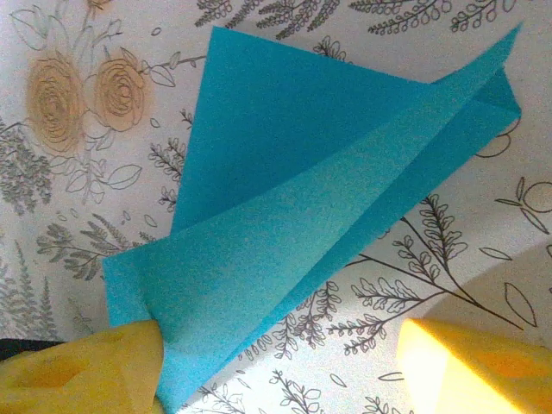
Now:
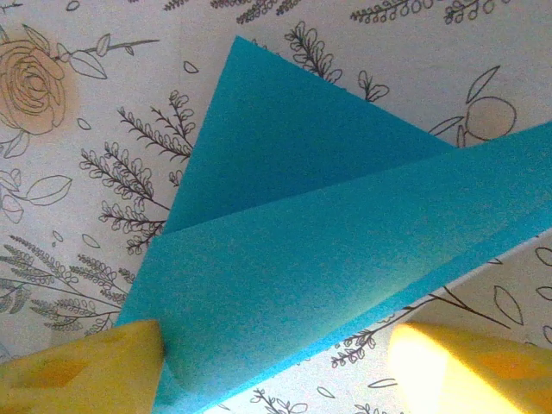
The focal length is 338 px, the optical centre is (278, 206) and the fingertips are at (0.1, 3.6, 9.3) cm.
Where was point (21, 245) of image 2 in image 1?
[99, 222]
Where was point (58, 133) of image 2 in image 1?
[135, 130]
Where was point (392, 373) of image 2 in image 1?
[399, 366]
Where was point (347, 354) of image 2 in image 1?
[359, 342]
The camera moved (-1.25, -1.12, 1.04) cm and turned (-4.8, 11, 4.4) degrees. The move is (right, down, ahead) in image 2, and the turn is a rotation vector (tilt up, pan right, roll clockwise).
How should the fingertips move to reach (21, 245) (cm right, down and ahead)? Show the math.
Same point in image 1: (99, 222)
Lens distortion: small
Corrected for the turn = (99, 222) rotated by (4.8, -11, -4.4) degrees = (7, 212)
Parallax in y = 212 - 245 = -33 px
Pixels from centre = 212 - 206 = 6 px
Depth = (focal length * move down - pixels from centre * move ahead) / parallax = (338 * (-1.12) - 6 * 1.04) / (-33) = (-378.56 - 6.24) / (-33) = -384.8 / (-33) = 11.7 cm
Right of the camera = (x - centre x) * depth / focal length = (21 - 278) * 11.7 / 338 = -8.9 cm
Down from the camera = (y - centre y) * depth / focal length = (245 - 206) * 11.7 / 338 = 1.3 cm
From the fingertips = (right, down, depth) - fingertips = (-8.9, 1.3, 11.7) - (0.1, 3.6, 9.3) = (-9.0, -2.3, 2.4) cm
Would the fingertips close on that exact spot? no
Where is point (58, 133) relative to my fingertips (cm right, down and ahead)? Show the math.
Same point in image 1: (135, 130)
Lens distortion: small
Corrected for the turn = (135, 130) rotated by (4.8, -11, -4.4) degrees = (38, 105)
Parallax in y = 105 - 133 = -28 px
Pixels from centre = 105 - 206 = -101 px
Depth = (focal length * move down - pixels from centre * move ahead) / parallax = (338 * (-1.12) - (-101) * 1.04) / (-28) = (-378.56 - (-105.04)) / (-28) = -273.52 / (-28) = 9.8 cm
Right of the camera ~ -6.5 cm
Down from the camera ~ -2.2 cm
From the fingertips = (right, down, depth) - fingertips = (-6.5, -2.2, 9.8) - (0.1, 3.6, 9.3) = (-6.6, -5.8, 0.5) cm
Would the fingertips close on that exact spot? no
